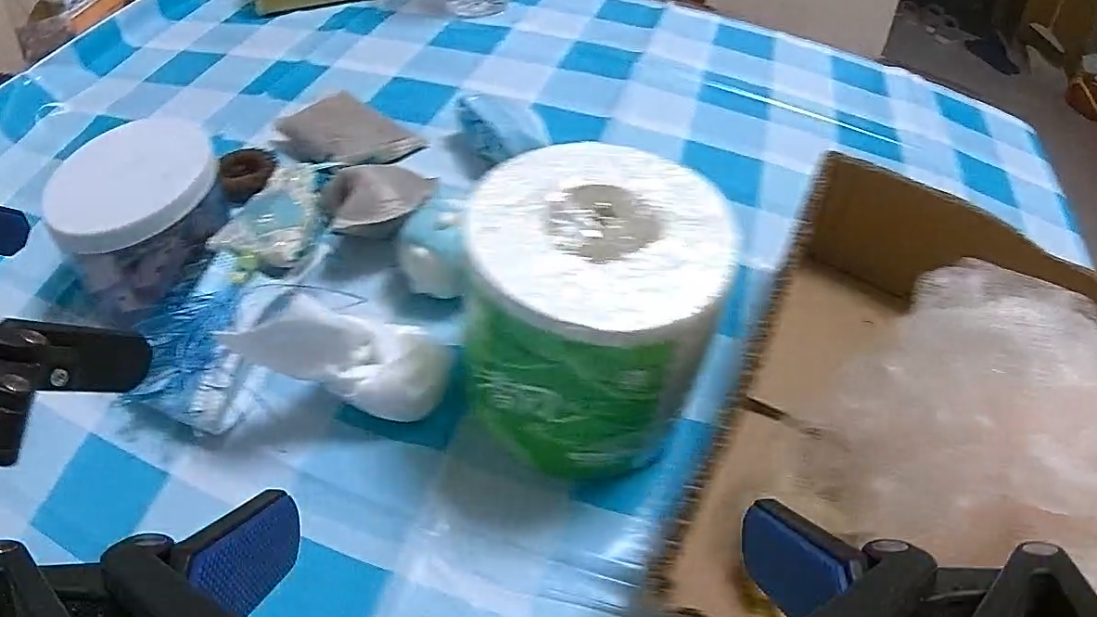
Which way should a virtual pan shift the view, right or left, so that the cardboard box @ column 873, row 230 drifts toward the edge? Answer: left
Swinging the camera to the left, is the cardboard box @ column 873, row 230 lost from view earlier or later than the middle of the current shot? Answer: earlier
